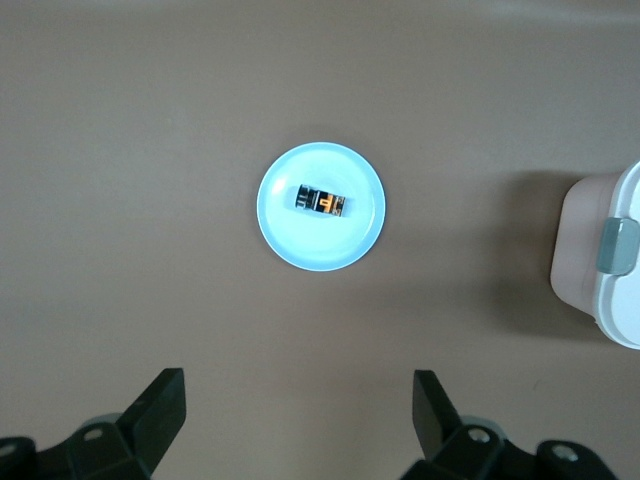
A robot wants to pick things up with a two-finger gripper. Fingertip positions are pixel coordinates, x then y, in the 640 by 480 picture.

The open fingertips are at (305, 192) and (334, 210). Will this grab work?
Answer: No

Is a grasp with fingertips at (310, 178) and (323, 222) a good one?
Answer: Yes

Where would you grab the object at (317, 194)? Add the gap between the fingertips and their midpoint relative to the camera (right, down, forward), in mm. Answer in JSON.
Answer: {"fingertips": [[315, 217], [324, 184]], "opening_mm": 50, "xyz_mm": [-5, -63, 568]}

